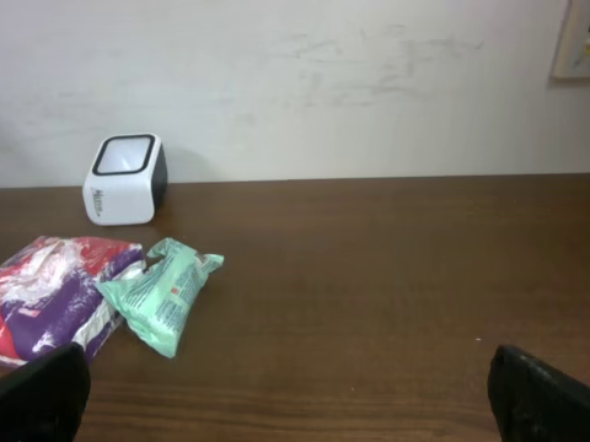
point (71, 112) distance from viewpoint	599mm
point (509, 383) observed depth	87mm
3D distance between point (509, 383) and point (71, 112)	674mm
